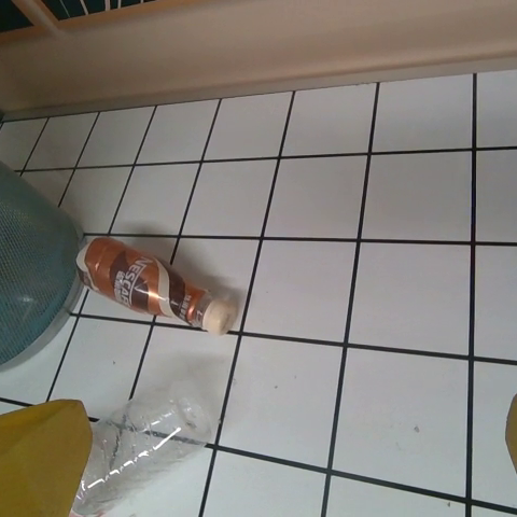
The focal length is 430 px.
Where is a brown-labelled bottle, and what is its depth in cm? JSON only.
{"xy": [152, 282], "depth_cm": 39.1}
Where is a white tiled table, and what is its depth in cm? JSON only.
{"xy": [427, 302], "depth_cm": 35.8}
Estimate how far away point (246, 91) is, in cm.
53.5
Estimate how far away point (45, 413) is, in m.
0.082
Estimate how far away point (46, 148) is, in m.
0.617
